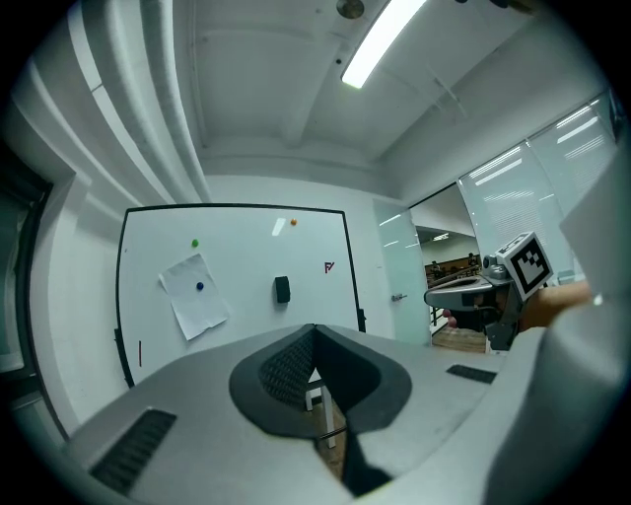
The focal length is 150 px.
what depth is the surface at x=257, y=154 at That's 1.744 metres.
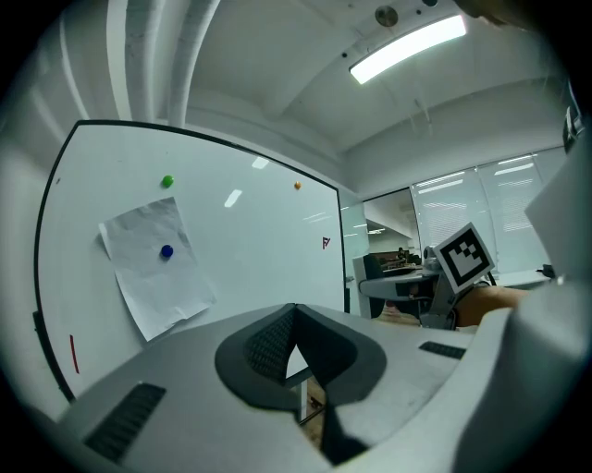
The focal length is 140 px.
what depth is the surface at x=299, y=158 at That's 1.928 metres.
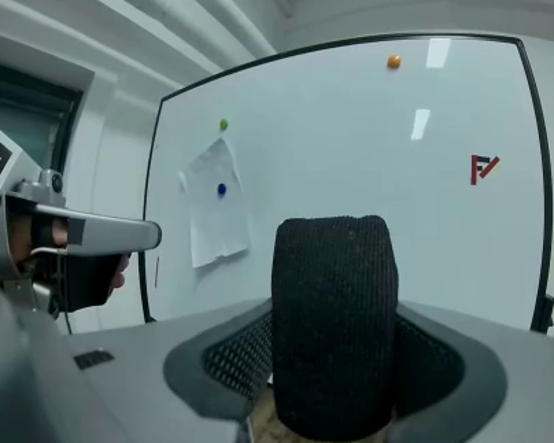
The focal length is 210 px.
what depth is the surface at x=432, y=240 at That's 0.304 metres.
